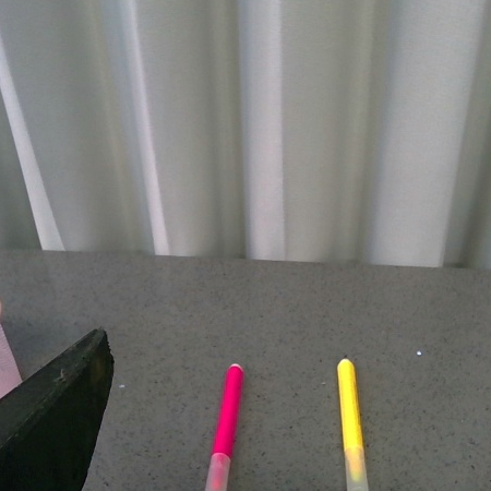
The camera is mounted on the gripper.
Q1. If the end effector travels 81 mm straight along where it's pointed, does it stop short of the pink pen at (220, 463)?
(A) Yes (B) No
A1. (A) Yes

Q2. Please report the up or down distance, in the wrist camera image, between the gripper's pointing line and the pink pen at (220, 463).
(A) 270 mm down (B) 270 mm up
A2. (A) 270 mm down

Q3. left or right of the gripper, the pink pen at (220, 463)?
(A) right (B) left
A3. (B) left

